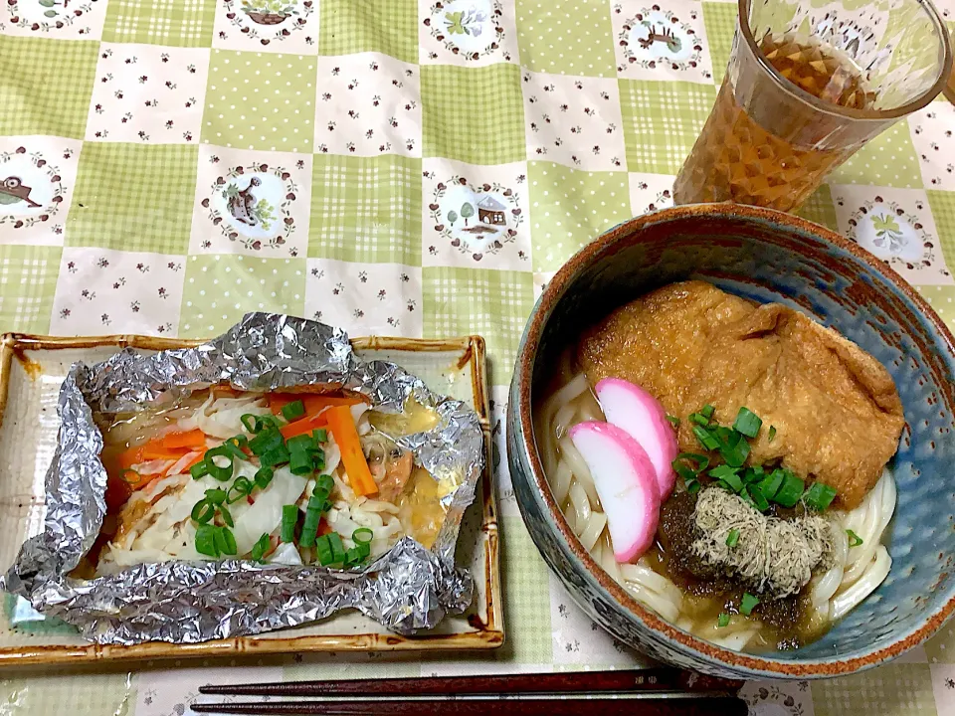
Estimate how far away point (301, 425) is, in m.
0.423
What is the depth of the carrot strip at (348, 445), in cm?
41.8
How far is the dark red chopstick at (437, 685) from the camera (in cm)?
38.3
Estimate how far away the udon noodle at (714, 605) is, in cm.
38.0
